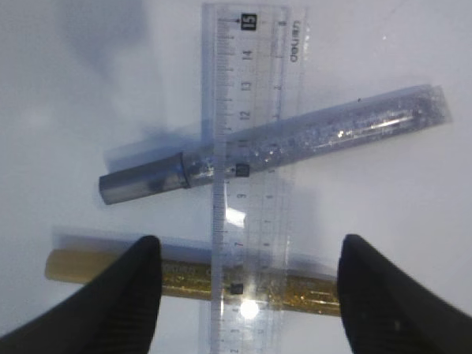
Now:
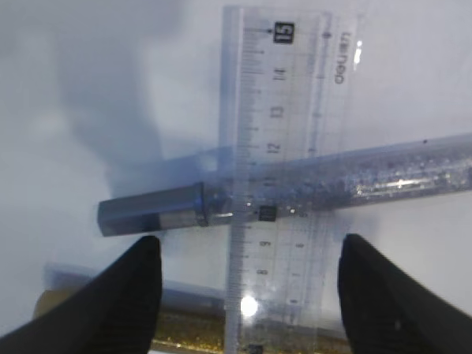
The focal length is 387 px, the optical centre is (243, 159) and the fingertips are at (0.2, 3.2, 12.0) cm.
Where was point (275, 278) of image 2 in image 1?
[251, 225]
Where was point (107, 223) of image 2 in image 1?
[107, 194]
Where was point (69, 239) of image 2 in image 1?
[74, 206]
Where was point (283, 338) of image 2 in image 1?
[259, 276]
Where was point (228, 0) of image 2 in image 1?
out of view
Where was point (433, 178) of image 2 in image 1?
[363, 129]
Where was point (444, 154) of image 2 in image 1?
[371, 109]
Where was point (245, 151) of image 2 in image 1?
[222, 119]
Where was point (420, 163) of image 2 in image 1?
[352, 118]
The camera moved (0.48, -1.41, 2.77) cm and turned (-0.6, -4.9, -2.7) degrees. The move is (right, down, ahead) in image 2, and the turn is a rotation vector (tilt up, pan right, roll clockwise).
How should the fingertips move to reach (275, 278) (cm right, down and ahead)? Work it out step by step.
Same point in image 1: (251, 225)
Lens distortion: small
Corrected for the turn = (251, 225) rotated by (0.6, 4.9, 2.7) degrees = (281, 222)
Parallax in y = 222 - 278 = -56 px
Pixels from centre = 222 - 159 = 63 px
Depth = (focal length * move down - pixels from centre * move ahead) / parallax = (387 * (-1.41) - 63 * 2.77) / (-56) = (-545.67 - 174.51) / (-56) = -720.18 / (-56) = 12.9 cm
Right of the camera = (x - centre x) * depth / focal length = (275 - 243) * 12.9 / 387 = 1.1 cm
Down from the camera = (y - centre y) * depth / focal length = (278 - 159) * 12.9 / 387 = 4.0 cm
Offset = (right, down, depth) - fingertips = (1.1, 4.0, 12.9) - (0.2, 3.2, 12.0) = (0.9, 0.8, 0.9) cm
Is that point where the fingertips would close? maybe
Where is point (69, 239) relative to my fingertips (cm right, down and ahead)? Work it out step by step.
Same point in image 1: (74, 206)
Lens distortion: small
Corrected for the turn = (74, 206) rotated by (0.6, 4.9, 2.7) degrees = (110, 193)
Parallax in y = 193 - 239 = -46 px
Pixels from centre = 193 - 159 = 34 px
Depth = (focal length * move down - pixels from centre * move ahead) / parallax = (387 * (-1.41) - 34 * 2.77) / (-46) = (-545.67 - 94.18) / (-46) = -639.85 / (-46) = 13.9 cm
Right of the camera = (x - centre x) * depth / focal length = (69 - 243) * 13.9 / 387 = -6.2 cm
Down from the camera = (y - centre y) * depth / focal length = (239 - 159) * 13.9 / 387 = 2.9 cm
Offset = (right, down, depth) - fingertips = (-6.2, 2.9, 13.9) - (0.2, 3.2, 12.0) = (-6.4, -0.3, 1.9) cm
Is that point where the fingertips would close? no
